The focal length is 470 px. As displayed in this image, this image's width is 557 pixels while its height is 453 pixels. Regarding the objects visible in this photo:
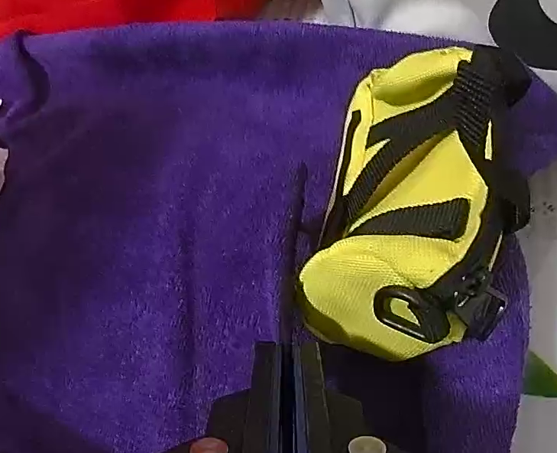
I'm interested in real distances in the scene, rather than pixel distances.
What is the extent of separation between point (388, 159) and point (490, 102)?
40 mm

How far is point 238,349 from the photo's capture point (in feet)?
0.509

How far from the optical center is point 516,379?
0.346 ft

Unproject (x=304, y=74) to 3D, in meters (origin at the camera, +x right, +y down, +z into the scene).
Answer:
(0.011, -0.067, 0.200)

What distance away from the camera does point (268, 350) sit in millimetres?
115

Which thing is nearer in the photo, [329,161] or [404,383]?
[404,383]

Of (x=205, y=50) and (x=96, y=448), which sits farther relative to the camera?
(x=205, y=50)

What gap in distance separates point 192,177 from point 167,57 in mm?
70

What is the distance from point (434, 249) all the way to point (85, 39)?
22.4 cm

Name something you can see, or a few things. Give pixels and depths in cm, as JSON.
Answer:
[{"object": "yellow pouch", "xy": [412, 222], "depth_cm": 11.4}]

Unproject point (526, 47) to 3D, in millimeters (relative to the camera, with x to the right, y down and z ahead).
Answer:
(93, -68, 151)

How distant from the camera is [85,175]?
0.718 ft

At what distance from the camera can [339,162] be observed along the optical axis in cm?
17.8

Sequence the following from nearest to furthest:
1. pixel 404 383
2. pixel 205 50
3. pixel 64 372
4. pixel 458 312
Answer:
pixel 458 312, pixel 404 383, pixel 64 372, pixel 205 50

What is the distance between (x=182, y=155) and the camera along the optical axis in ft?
0.686

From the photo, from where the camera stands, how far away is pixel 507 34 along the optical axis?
0.153 metres

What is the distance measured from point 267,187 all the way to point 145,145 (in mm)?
71

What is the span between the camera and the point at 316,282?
0.424 ft
